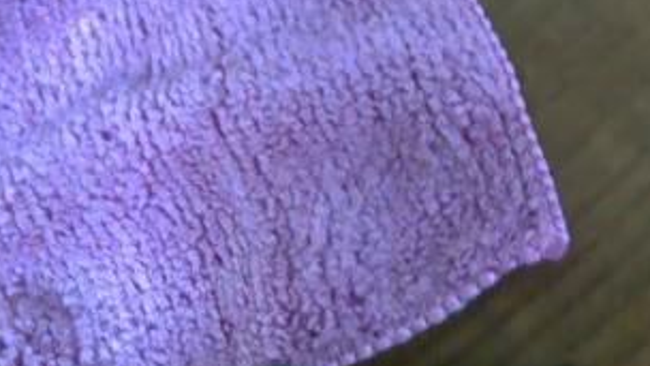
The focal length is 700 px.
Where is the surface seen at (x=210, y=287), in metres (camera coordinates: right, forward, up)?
(-0.017, 0.113, -0.016)

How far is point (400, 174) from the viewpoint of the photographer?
10.7 centimetres

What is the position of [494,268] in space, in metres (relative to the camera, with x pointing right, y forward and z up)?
(0.025, 0.098, -0.012)

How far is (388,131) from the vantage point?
0.356ft

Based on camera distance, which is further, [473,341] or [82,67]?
[82,67]

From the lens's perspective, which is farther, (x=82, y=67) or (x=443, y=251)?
(x=82, y=67)

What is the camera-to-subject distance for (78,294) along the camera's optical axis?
0.118m

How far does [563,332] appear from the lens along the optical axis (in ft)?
0.320

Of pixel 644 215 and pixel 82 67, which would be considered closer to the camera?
pixel 644 215

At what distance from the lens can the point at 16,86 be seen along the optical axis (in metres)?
0.129

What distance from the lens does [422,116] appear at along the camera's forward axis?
107 mm

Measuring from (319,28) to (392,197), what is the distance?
31 mm

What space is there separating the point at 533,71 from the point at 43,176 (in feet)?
0.271

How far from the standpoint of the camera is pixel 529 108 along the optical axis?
0.106 meters

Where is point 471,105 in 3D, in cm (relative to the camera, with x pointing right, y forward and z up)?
(2.3, 10.5, 1.2)

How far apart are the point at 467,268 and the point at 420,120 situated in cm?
2.4

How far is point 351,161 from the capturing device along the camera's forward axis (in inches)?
4.30

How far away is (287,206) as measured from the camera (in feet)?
0.363

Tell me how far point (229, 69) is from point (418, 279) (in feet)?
0.153

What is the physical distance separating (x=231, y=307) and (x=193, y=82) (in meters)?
0.037

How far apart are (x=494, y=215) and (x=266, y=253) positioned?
3.6cm
